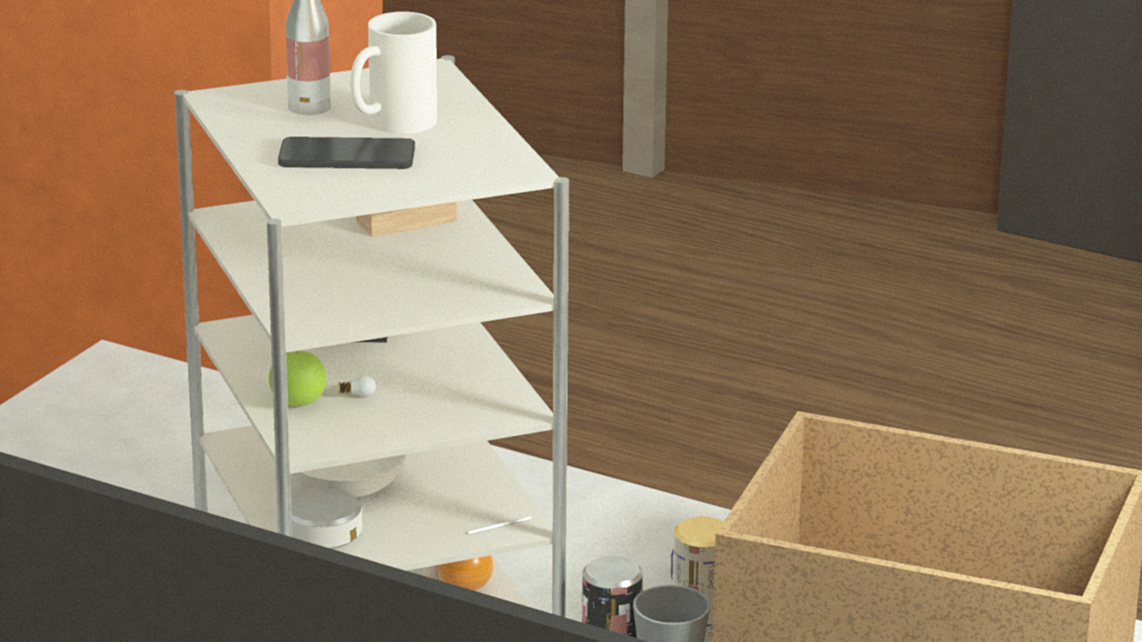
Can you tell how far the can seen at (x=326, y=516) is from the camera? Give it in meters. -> 3.60
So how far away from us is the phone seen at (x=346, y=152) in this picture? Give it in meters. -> 3.49
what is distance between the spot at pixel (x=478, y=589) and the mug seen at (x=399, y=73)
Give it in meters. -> 0.64
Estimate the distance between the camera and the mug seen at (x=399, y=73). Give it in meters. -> 3.53
